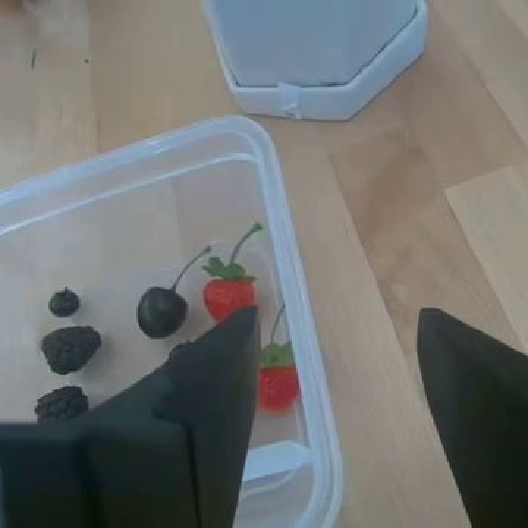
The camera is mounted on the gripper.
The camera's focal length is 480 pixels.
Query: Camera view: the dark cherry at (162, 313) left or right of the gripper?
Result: Left, I think.
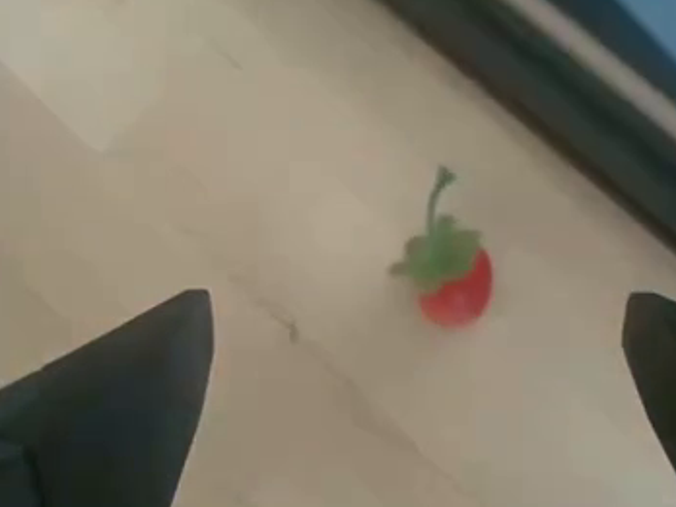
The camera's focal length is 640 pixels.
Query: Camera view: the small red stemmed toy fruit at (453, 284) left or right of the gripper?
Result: Right, I think.
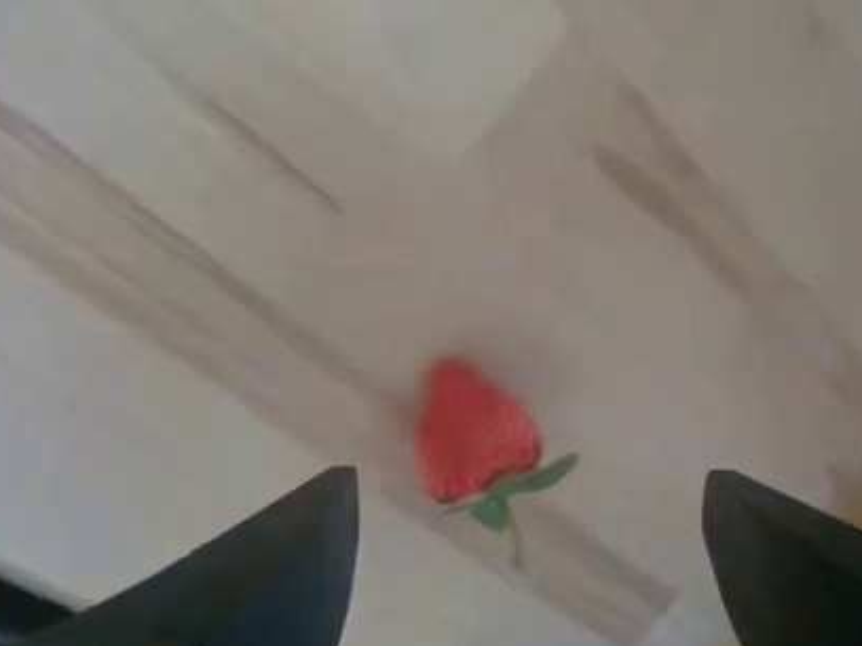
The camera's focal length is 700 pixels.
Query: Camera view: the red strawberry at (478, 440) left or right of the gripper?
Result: Left, I think.
